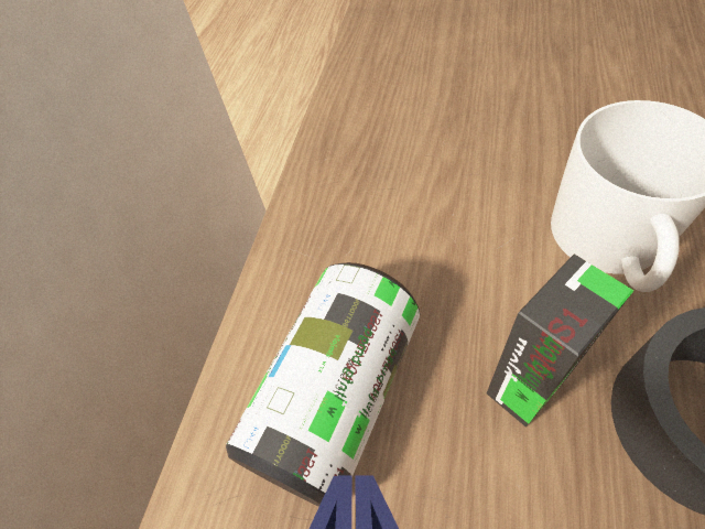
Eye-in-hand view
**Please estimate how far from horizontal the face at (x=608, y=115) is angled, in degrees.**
89 degrees

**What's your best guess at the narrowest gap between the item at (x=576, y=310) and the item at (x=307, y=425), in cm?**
5.0 cm

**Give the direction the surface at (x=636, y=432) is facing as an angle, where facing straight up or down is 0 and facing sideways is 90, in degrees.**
90 degrees

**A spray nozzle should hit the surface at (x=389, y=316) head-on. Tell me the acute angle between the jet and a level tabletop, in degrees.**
47 degrees

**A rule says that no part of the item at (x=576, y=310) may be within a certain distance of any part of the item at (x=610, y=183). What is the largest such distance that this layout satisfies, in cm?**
6.0 cm

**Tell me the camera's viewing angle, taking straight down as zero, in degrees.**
34 degrees

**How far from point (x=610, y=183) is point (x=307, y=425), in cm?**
21.2 cm

